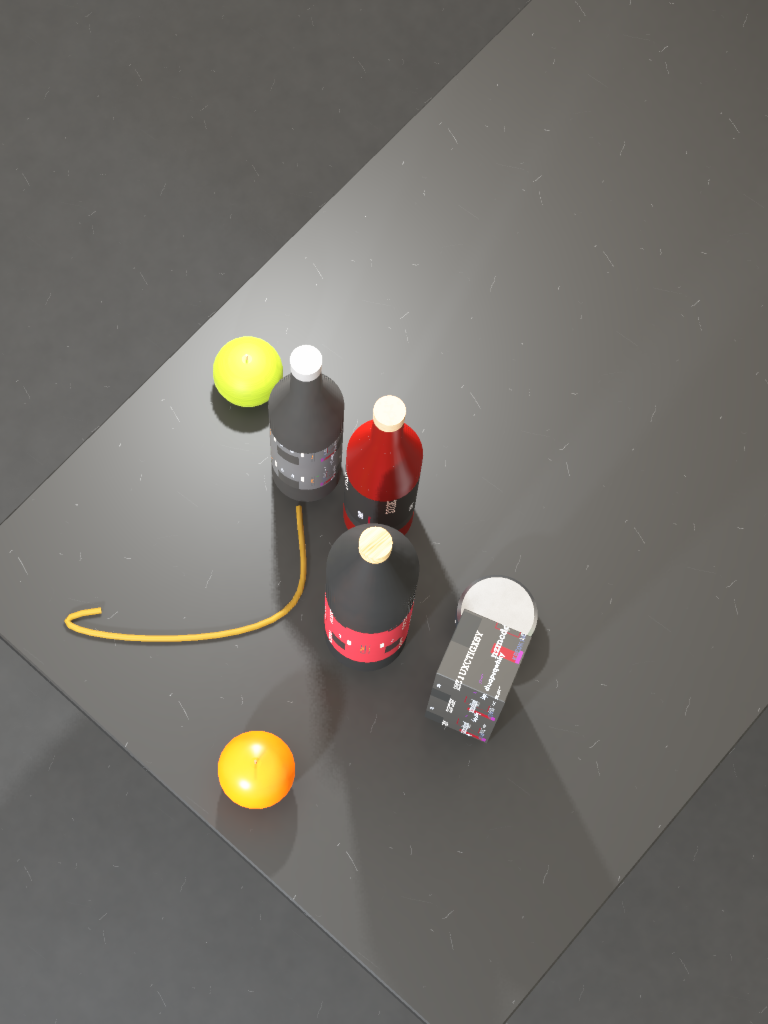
[request] Distance, the bottle at pixel column 306, row 429 to the spot at pixel column 373, row 107?
A: 2.6 m
B: 1.3 m
[reply] B: 1.3 m
[request] Which one is more in the foreground, the spot at pixel column 373, row 107 or the bottle at pixel column 306, row 429?
A: the bottle at pixel column 306, row 429
B: the spot at pixel column 373, row 107
[reply] A: the bottle at pixel column 306, row 429
[request] Find the distance between the spot at pixel column 332, row 469 and the spot at pixel column 394, row 642.
A: 0.2 m
B: 0.4 m
[reply] A: 0.2 m
[request] Looking at this photo, what's the depth of the spot at pixel column 691, row 994?
A: 5.8 m
B: 3.8 m
C: 2.5 m
D: 1.7 m
[reply] C: 2.5 m
[request] I'd like the distance from the camera to the spot at pixel column 332, row 469.
A: 2.0 m
B: 3.4 m
C: 5.9 m
[reply] A: 2.0 m
[request] i need the depth for the spot at pixel column 531, row 626
A: 1.2 m
B: 5.0 m
C: 1.9 m
D: 3.1 m
[reply] C: 1.9 m
[request] I want to know how far the spot at pixel column 476, row 590 is from the camera.
A: 9.3 m
B: 4.3 m
C: 0.9 m
D: 2.0 m
[reply] D: 2.0 m
[request] Guess how far the spot at pixel column 394, row 642 is from the lens.
A: 0.9 m
B: 3.8 m
C: 1.9 m
[reply] C: 1.9 m
